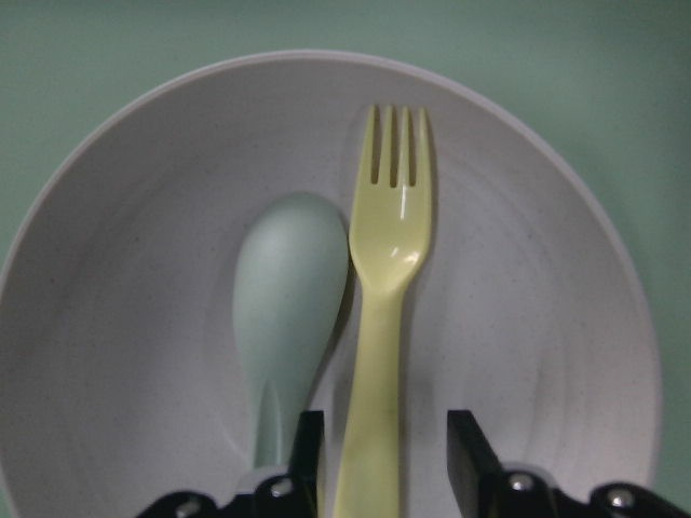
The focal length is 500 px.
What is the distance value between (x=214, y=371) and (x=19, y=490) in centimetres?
6.8

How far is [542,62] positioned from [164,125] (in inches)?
4.72

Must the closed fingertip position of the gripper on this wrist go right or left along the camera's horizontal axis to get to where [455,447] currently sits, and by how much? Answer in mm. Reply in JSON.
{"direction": "right", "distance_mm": 19}

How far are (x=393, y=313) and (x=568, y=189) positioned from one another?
6.1cm

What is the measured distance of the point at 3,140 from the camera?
183 millimetres

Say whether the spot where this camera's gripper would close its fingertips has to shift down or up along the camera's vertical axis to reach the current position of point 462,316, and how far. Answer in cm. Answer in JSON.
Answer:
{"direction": "up", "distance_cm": 4.0}

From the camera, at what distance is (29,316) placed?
158mm

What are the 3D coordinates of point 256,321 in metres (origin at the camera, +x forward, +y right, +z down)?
(0.155, -0.028, 0.019)

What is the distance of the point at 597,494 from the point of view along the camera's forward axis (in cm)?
10.6

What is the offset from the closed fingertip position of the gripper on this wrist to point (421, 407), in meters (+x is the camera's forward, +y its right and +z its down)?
(0.001, 0.012, -0.011)

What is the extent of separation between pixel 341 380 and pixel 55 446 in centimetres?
9.6

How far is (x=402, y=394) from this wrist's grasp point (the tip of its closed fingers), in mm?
16

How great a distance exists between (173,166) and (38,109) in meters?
0.066

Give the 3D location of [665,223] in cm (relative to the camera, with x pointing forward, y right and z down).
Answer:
(15.6, 10.0, -1.2)

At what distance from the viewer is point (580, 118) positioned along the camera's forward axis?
0.522ft

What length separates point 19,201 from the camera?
18.2 centimetres

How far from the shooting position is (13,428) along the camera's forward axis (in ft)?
0.515

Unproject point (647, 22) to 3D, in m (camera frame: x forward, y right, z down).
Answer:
(0.156, 0.094, -0.075)

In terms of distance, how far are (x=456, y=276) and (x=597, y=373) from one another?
0.049m

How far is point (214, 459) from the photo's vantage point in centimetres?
16.9

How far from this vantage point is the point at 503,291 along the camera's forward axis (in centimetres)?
15.6

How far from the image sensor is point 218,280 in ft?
0.553
